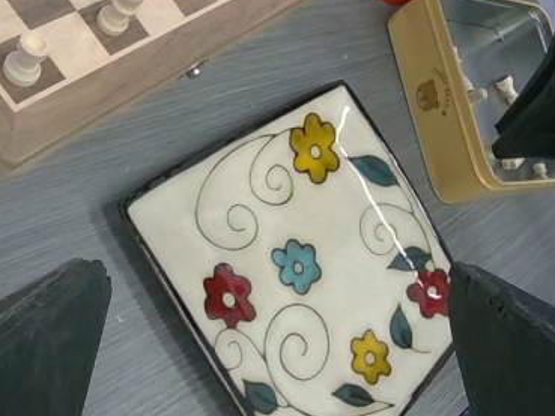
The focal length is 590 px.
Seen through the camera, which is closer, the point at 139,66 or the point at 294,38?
the point at 139,66

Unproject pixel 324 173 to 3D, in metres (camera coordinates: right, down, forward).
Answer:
(0.033, -0.024, 0.414)

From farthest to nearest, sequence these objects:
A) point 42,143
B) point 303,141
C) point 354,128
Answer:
point 354,128, point 303,141, point 42,143

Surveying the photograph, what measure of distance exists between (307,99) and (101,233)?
0.569 ft

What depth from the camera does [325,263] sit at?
0.394 meters

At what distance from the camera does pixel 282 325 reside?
0.361 meters

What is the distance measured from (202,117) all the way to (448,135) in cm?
21.0

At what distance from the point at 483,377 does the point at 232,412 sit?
0.241 m

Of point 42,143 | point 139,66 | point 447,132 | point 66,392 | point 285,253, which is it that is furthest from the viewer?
point 447,132

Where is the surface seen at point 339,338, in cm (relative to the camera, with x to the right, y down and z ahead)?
(4.0, 8.5, 38.3)

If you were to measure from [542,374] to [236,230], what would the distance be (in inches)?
10.75

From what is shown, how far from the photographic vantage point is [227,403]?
0.340m

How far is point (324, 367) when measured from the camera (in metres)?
0.370

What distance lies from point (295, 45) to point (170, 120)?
0.132m

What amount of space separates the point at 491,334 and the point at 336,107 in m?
0.324

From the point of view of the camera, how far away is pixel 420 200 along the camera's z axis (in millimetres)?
447

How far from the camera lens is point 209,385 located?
0.336 m

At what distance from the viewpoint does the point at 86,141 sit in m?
0.332

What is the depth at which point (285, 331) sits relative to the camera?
361 mm

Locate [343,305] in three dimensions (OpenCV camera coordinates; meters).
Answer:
(0.044, 0.065, 0.393)

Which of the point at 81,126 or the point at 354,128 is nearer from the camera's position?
the point at 81,126

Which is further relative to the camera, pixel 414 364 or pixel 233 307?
pixel 414 364

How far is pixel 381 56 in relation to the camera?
50.5 centimetres
